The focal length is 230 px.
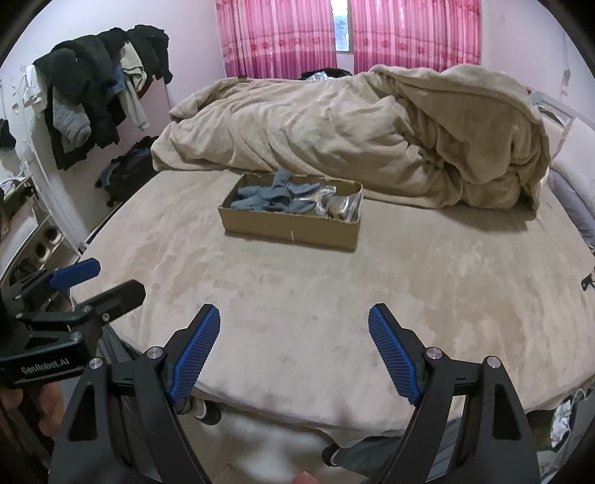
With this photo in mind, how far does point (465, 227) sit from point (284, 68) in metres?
2.697

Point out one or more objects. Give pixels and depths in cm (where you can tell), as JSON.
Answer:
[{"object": "rumpled beige duvet", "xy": [353, 130], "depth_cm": 43.7}, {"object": "rack", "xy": [38, 241]}]

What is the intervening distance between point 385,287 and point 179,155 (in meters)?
0.740

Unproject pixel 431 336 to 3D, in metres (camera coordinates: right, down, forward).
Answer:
(0.200, 0.134, 0.271)

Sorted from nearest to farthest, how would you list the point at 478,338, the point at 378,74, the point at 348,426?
the point at 348,426 → the point at 478,338 → the point at 378,74

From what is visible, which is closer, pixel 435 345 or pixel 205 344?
pixel 205 344

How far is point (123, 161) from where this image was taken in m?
1.250

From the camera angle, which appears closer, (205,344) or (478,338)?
(205,344)

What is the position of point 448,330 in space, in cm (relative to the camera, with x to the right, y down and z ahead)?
(23.3, 13.0, 27.2)

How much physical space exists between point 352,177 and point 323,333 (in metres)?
0.346

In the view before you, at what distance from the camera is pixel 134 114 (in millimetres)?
1122

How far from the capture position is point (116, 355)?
11.44 inches

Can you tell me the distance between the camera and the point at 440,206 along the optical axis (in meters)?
0.469

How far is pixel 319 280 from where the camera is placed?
1.167 feet

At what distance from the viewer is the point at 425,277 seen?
34.0 cm

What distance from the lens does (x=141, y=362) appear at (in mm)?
65

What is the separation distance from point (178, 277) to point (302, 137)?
0.403 metres

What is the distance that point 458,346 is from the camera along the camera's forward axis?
25.2cm
